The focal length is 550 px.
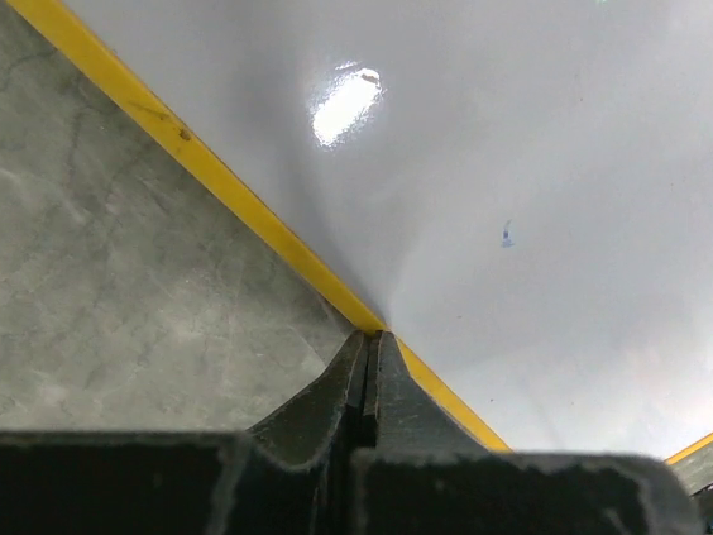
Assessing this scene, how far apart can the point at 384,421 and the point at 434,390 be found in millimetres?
97

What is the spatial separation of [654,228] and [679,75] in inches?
1.85

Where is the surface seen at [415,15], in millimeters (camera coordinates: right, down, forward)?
(11, -47, 102)

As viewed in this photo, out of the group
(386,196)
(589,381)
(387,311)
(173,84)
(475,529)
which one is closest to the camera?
(475,529)

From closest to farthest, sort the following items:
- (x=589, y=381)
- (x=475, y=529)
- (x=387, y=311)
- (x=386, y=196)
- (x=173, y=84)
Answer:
(x=475, y=529)
(x=173, y=84)
(x=386, y=196)
(x=387, y=311)
(x=589, y=381)

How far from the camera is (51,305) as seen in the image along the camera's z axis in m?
0.123

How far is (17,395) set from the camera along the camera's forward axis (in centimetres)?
13.7

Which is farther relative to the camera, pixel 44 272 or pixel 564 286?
pixel 564 286

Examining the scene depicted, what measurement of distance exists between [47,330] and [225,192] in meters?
0.054

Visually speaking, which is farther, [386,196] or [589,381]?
[589,381]

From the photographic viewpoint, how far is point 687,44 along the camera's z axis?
120 millimetres

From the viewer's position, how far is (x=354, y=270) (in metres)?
0.137

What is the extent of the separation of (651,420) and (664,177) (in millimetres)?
135

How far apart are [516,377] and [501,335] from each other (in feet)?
0.082

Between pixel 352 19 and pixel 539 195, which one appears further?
pixel 539 195

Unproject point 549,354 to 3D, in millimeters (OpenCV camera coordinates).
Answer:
(66, 30, 182)

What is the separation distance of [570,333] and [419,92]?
105mm

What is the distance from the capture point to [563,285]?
6.34 inches

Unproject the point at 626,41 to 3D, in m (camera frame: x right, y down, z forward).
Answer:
(0.059, -0.050, 0.116)

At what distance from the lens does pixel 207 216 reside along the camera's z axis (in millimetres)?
120

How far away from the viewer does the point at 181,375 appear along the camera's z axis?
146 millimetres

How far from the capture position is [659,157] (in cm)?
13.9

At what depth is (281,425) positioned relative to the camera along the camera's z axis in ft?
0.274
